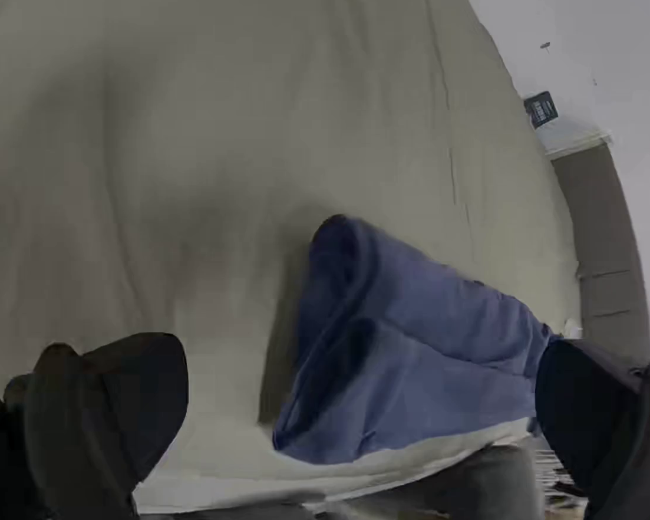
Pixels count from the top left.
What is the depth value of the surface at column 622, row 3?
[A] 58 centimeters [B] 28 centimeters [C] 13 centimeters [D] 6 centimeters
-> A
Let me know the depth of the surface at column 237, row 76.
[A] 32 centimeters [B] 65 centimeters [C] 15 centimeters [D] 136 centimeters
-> C
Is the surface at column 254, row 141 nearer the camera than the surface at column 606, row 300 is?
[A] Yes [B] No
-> A
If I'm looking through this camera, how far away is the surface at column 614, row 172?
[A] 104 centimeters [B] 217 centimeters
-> A
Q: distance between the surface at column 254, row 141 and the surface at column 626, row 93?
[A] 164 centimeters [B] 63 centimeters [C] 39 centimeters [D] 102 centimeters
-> A
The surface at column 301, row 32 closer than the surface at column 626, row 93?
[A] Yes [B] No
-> A
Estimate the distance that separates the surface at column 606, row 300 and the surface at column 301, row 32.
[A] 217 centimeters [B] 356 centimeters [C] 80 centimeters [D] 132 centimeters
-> D
